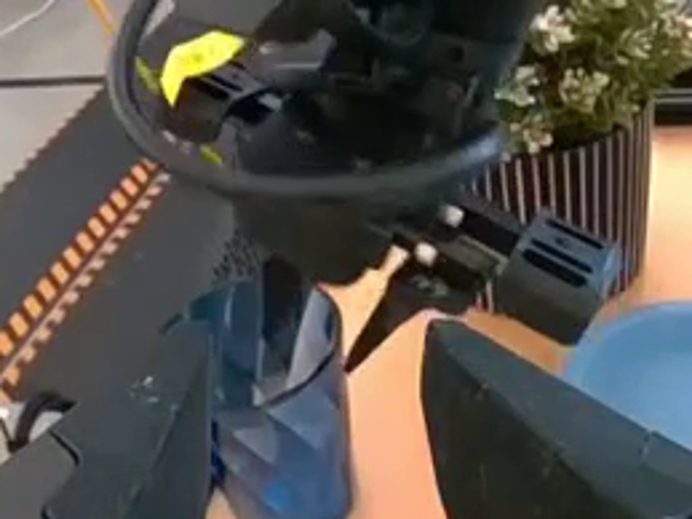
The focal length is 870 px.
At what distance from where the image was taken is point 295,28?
0.228 m

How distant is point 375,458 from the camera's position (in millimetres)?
462

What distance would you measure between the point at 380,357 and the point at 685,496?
0.453 m

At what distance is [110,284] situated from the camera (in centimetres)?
197.1

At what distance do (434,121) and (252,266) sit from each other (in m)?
0.119

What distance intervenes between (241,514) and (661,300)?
0.879 feet

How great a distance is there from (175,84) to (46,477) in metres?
0.271

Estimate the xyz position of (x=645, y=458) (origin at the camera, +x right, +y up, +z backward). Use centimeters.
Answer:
(2.4, -1.6, -7.4)

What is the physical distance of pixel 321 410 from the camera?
1.276 feet

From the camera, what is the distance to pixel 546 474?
7.5 cm

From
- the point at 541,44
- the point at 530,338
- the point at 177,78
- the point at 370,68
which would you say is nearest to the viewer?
the point at 370,68

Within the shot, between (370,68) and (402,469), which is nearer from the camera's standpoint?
(370,68)

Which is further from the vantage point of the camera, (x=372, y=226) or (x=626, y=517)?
(x=372, y=226)

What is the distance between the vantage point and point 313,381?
0.376 m

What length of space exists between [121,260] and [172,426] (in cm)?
203.4

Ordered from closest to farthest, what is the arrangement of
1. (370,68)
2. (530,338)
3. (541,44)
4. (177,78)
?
(370,68)
(177,78)
(541,44)
(530,338)

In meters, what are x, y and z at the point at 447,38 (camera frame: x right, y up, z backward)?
(0.029, 0.066, -0.262)

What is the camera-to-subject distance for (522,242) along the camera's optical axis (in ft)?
0.997

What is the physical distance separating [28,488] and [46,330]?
192.7cm

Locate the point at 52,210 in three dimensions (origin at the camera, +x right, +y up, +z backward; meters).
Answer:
(-0.808, 0.135, -2.283)

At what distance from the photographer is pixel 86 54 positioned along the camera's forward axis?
3.071 metres

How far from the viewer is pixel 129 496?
0.063 metres

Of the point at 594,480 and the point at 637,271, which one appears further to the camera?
the point at 637,271
